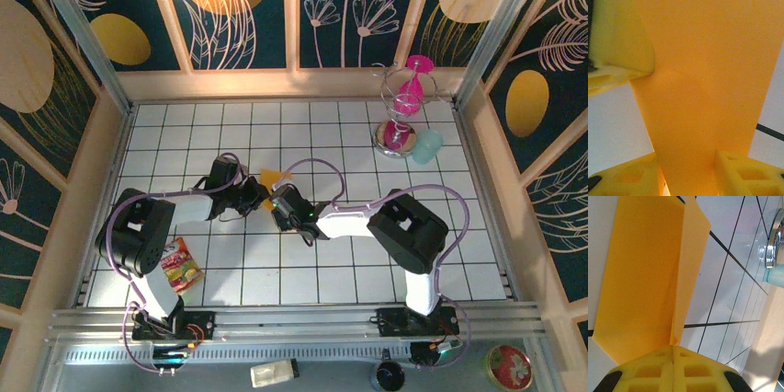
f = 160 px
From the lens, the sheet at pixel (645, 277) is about 11.0 centimeters away.
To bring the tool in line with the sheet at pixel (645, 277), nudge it left.
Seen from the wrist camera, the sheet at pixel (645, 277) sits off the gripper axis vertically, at 3.4 centimeters up.
